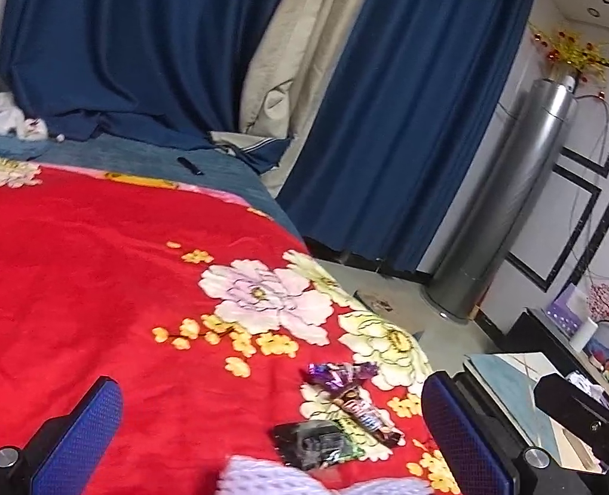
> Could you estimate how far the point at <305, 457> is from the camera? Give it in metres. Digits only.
0.244
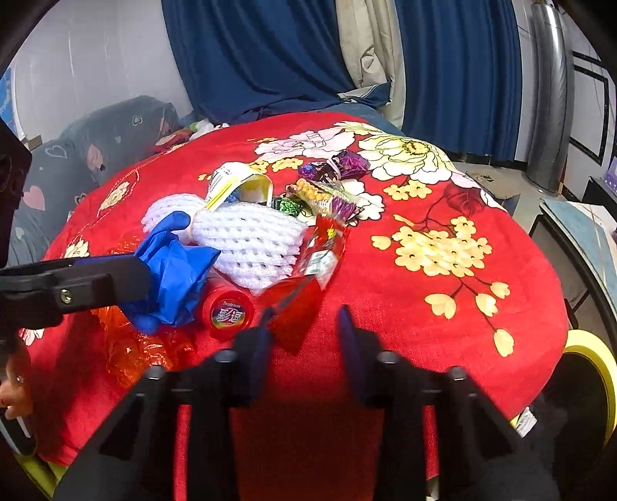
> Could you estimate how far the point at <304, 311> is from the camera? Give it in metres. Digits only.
0.120
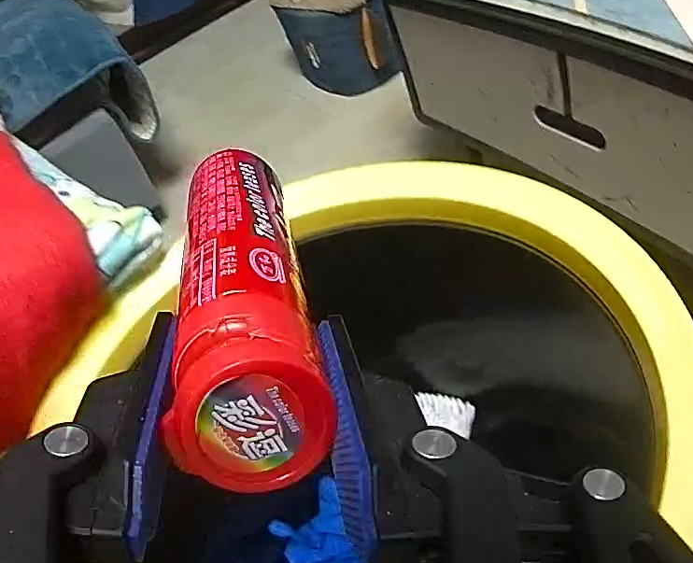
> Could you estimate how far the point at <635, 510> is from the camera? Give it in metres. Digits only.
0.069
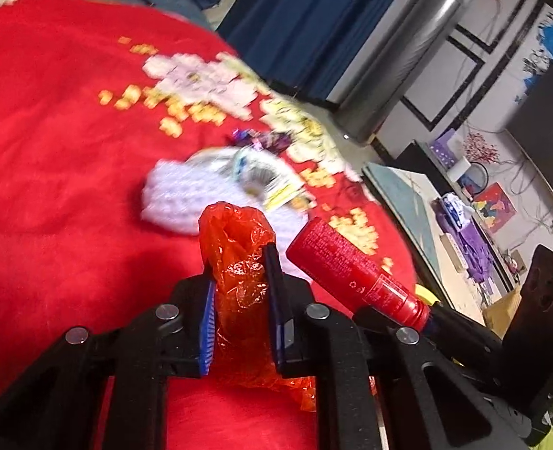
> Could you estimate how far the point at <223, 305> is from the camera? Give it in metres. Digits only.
0.097
